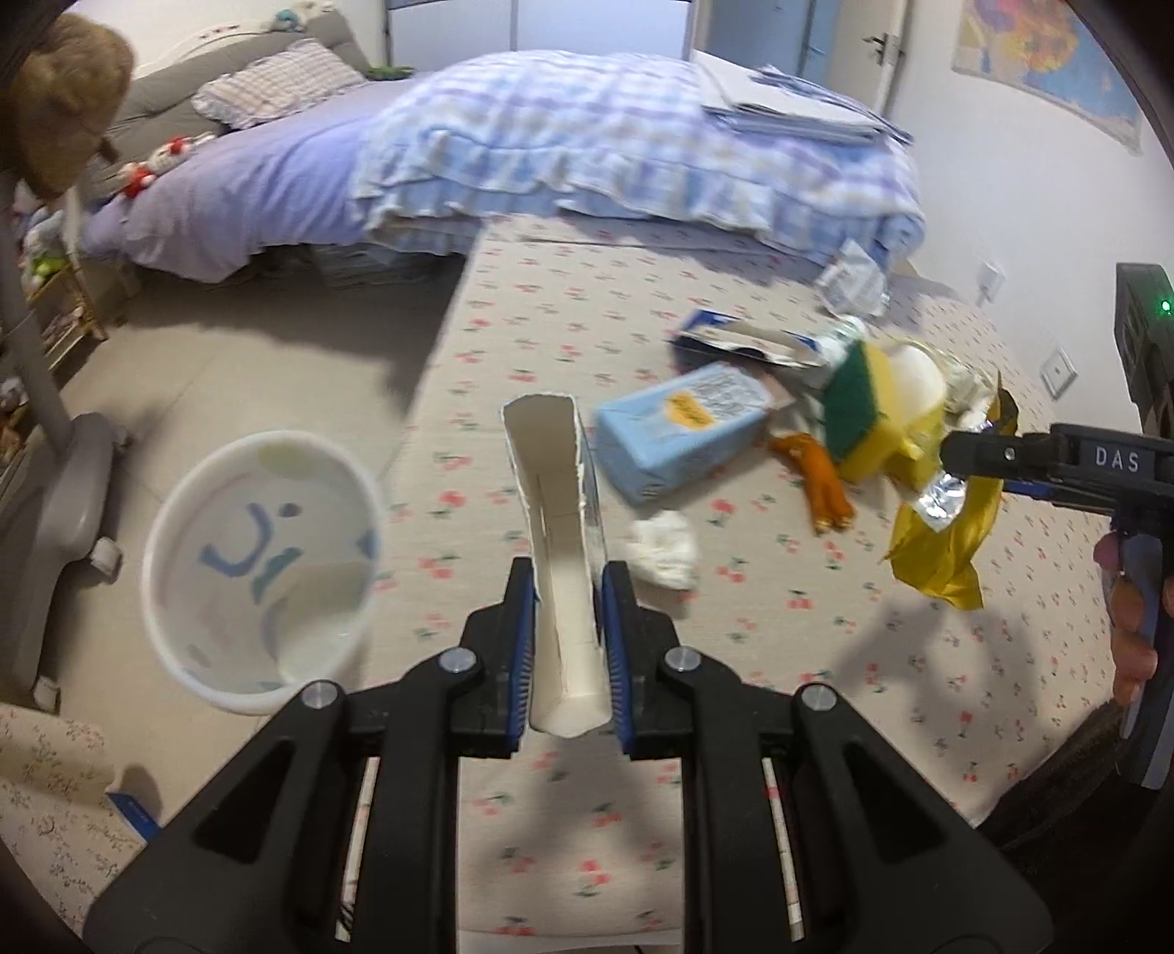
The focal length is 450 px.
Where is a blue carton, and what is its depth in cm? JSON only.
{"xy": [658, 439], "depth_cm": 22.9}
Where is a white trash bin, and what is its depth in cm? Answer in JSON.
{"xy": [263, 548], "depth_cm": 32.0}
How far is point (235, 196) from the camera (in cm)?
56.6
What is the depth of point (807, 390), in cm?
31.8
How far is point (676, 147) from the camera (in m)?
0.37
